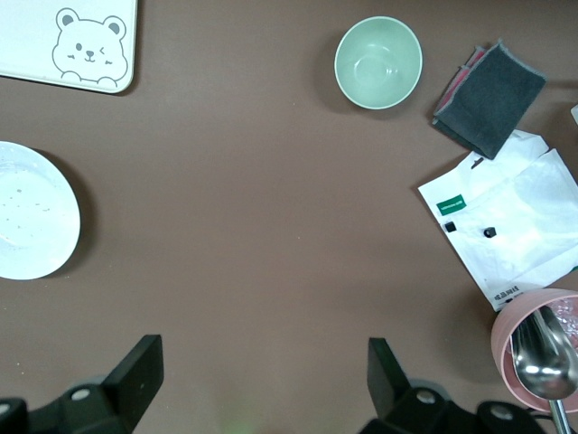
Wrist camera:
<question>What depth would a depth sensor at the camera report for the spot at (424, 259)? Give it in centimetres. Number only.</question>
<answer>59.2</answer>
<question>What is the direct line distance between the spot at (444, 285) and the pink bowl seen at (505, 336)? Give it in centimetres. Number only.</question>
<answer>11.5</answer>
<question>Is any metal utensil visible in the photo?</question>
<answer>Yes, there is a shiny metal one at the lower right.</answer>
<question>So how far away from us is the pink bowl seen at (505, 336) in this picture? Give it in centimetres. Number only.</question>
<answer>53.5</answer>
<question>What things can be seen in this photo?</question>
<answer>There is a green bowl, a pink bowl with a metal spoon, a folded dark cloth, a white packet, a round white plate-like object, a white item with a bear drawing, and black gripper parts.</answer>
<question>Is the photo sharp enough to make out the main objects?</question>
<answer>Yes, the main objects are clear, with soft shadows and fairly even light.</answer>
